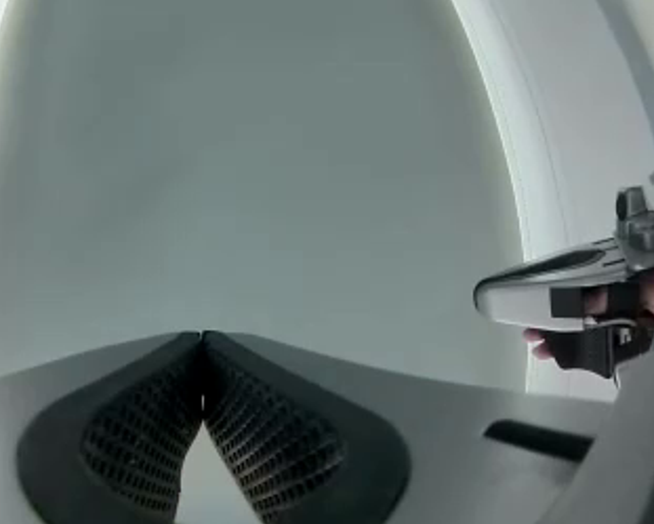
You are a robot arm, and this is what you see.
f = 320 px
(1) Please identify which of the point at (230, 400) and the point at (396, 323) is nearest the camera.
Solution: The point at (230, 400)
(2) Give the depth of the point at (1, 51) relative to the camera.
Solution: 22.9 cm
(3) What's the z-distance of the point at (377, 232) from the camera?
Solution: 41.4 cm
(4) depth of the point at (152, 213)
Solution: 32.5 cm
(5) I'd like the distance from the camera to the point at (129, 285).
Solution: 32.0 cm
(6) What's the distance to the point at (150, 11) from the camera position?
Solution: 30.8 cm
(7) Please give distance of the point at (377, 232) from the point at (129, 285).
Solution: 30.6 cm
